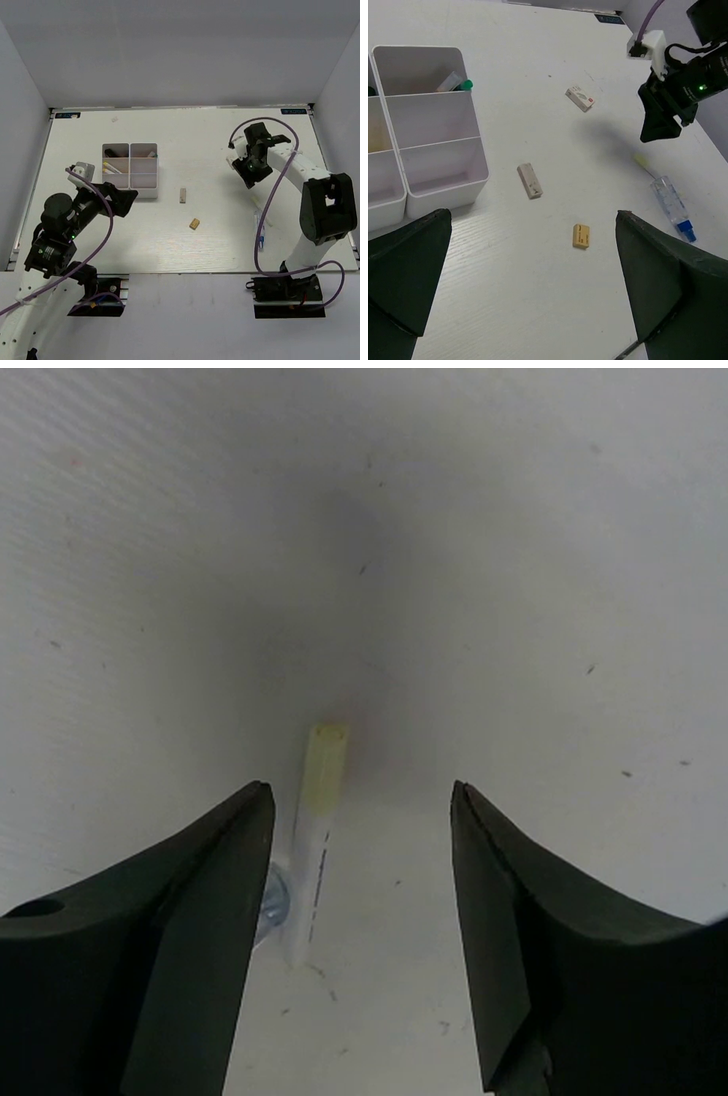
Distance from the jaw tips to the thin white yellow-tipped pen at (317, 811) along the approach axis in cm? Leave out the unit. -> 3.7
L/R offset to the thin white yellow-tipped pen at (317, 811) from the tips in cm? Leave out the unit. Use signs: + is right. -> -1.9
